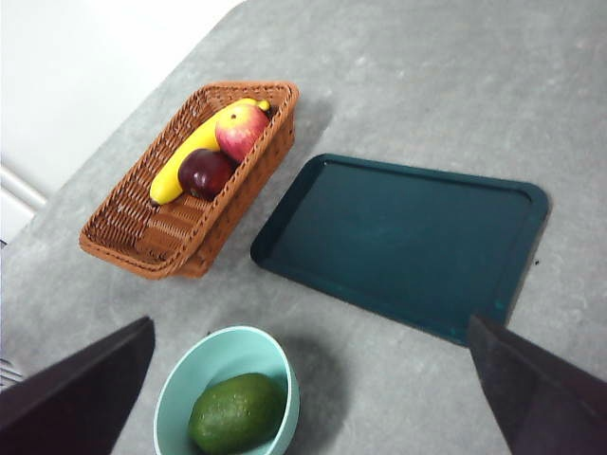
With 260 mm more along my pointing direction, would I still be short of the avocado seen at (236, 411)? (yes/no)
no
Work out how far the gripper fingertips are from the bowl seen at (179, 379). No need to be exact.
Around 286 mm, I'd say.
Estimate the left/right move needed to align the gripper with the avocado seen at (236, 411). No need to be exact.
57 mm to the left or so.
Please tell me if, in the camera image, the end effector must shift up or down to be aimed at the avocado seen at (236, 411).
Down, in its own frame.
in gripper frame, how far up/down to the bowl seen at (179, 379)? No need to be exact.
It's 182 mm down.
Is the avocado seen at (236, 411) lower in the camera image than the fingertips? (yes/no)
Yes.
